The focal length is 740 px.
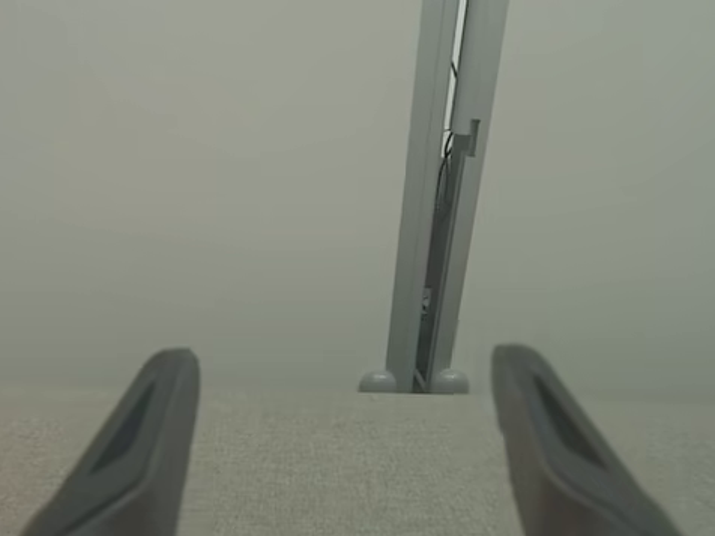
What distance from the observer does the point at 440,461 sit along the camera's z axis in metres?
0.38

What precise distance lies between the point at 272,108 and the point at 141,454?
0.60 metres

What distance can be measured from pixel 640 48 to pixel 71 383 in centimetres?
62.7

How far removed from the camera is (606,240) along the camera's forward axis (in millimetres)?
725

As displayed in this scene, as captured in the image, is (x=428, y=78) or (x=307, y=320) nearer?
(x=428, y=78)

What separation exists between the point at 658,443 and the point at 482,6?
0.41m

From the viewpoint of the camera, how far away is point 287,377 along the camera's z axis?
751 mm

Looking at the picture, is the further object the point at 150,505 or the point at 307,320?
the point at 307,320

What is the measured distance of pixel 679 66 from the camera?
671mm

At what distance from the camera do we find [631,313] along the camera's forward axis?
752 millimetres

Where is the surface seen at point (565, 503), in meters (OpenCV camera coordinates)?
(0.022, 0.025, 0.078)

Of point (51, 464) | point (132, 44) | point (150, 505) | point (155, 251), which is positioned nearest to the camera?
point (150, 505)

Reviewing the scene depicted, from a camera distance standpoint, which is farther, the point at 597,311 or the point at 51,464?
the point at 597,311

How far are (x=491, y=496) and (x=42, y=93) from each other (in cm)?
51.9

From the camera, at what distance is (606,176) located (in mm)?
704

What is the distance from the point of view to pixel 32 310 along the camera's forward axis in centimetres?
71.3

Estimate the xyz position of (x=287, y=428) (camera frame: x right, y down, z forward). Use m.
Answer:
(-0.040, 0.091, 0.413)

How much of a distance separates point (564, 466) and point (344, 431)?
0.34m

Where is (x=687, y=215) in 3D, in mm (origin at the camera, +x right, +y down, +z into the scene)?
(318, -51, 718)

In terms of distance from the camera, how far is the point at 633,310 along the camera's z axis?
75.1 cm

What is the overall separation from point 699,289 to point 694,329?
45mm

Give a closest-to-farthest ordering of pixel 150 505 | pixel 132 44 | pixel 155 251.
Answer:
pixel 150 505 → pixel 132 44 → pixel 155 251

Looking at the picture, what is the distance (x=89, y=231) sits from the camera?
691mm
